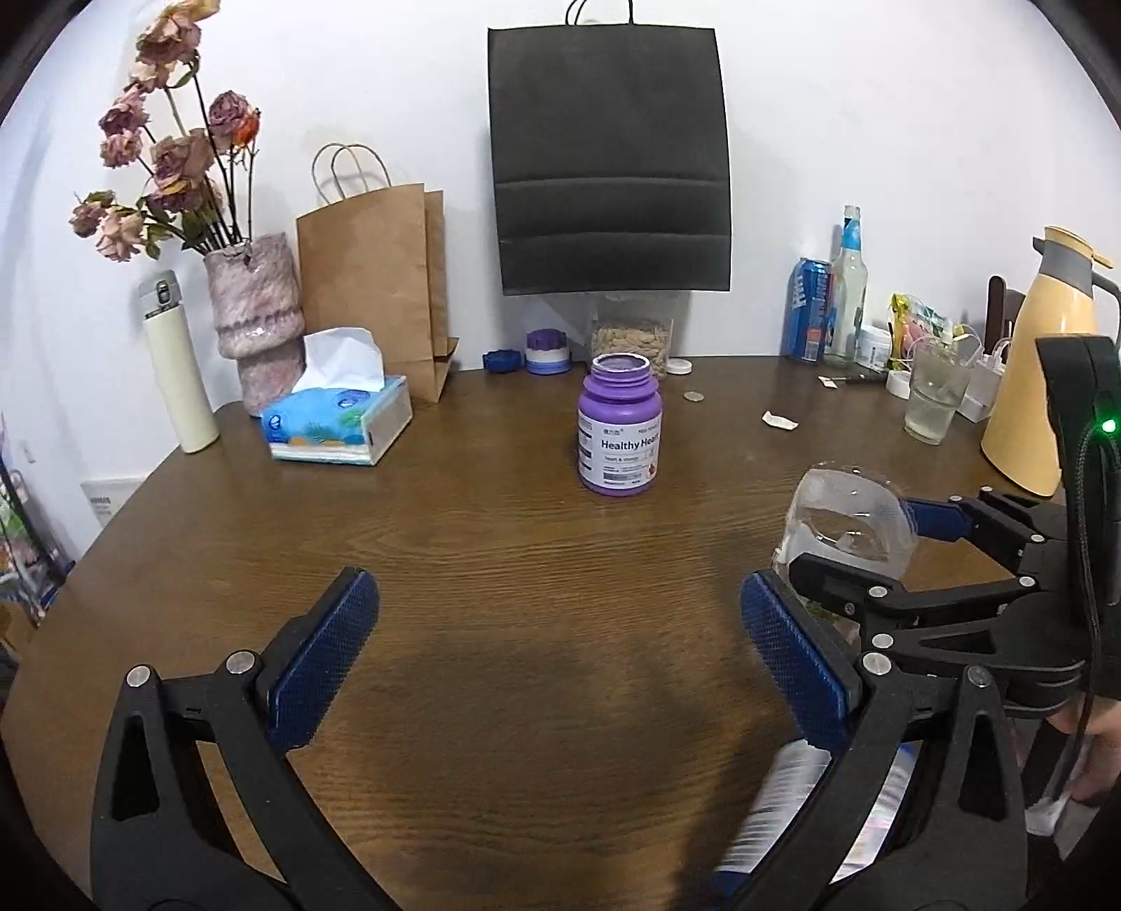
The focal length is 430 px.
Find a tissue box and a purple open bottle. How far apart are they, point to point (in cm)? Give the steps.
Tissue box: pixel (337, 425), depth ≈ 35.9 cm
Purple open bottle: pixel (619, 435), depth ≈ 30.6 cm
Difference in the image plane ≈ 24.5 cm
Depth difference = 35.9 − 30.6 = 5.3 cm
Distance = √(difference in the image plane² + depth difference²) = √(24.5² + 5.3²) = 25.1 cm
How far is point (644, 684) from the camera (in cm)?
19.4
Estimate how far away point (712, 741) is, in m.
0.160
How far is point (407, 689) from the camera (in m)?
0.191
